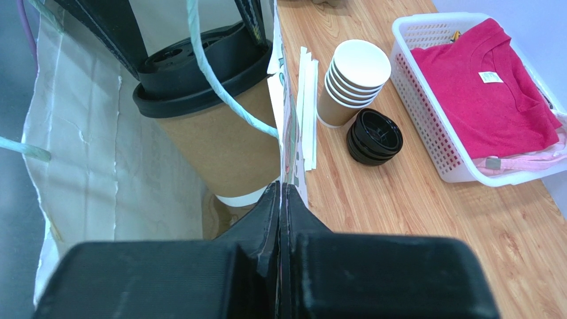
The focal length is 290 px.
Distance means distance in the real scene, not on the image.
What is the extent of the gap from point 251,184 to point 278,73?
8.7 centimetres

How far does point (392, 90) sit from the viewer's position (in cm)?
60.5

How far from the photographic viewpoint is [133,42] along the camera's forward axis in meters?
0.166

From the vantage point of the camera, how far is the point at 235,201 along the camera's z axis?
0.203m

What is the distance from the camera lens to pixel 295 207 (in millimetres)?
110

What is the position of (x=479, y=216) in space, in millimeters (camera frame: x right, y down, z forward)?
(366, 107, 518)

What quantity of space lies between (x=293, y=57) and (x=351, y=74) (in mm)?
216

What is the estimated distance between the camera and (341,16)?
2.205 ft

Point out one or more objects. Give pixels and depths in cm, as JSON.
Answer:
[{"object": "white plastic basket", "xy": [426, 100], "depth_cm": 49.7}]

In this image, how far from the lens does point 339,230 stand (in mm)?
460

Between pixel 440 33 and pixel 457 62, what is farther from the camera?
pixel 440 33

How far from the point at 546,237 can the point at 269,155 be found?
628 mm

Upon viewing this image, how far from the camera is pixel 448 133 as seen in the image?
0.449 m

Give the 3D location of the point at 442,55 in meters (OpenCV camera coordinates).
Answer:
(0.317, -0.200, 0.551)

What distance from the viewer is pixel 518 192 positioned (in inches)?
21.95

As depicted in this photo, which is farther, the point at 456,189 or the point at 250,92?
the point at 456,189

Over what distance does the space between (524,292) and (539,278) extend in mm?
44

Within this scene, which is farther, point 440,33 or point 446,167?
point 440,33
